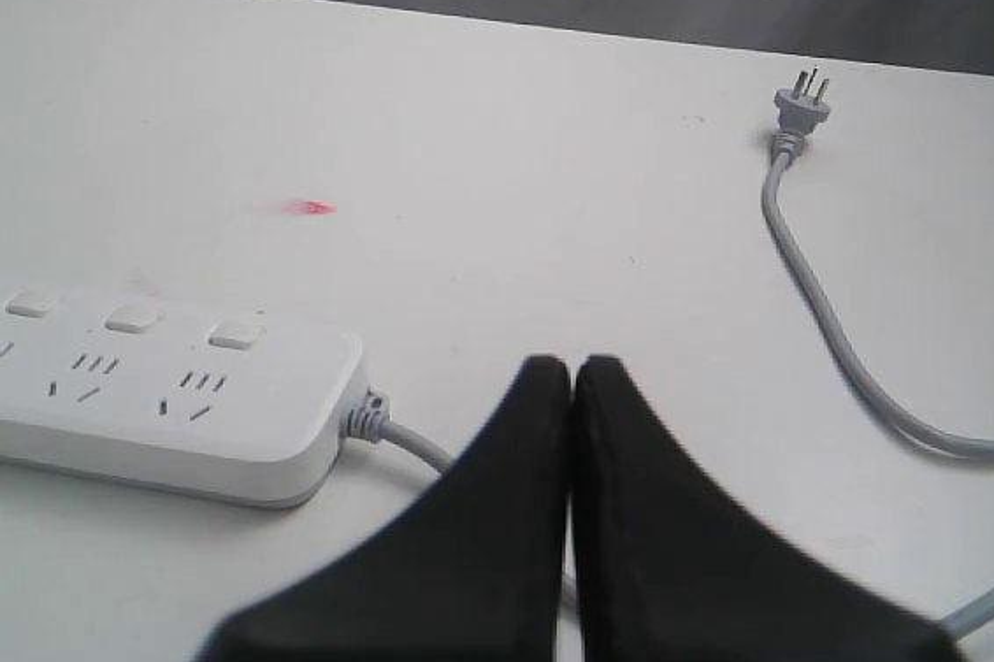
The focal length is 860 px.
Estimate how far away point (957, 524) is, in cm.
31.7
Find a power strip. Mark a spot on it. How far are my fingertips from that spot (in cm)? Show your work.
Where the fingertips would meet: at (571, 463), depth ≈ 12.0 cm
Power strip: at (167, 397), depth ≈ 30.0 cm
Forward = object depth − fingertip depth = 30.0 − 12.0 = 18.0 cm
Right of the fingertips ≈ -13.6 cm
Down from the fingertips ≈ 2.7 cm
Total distance = √(forward² + right² + down²) = √(18.0² + (-13.6)² + 2.7²) = 22.7 cm
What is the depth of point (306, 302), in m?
0.396
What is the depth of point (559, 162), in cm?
51.3
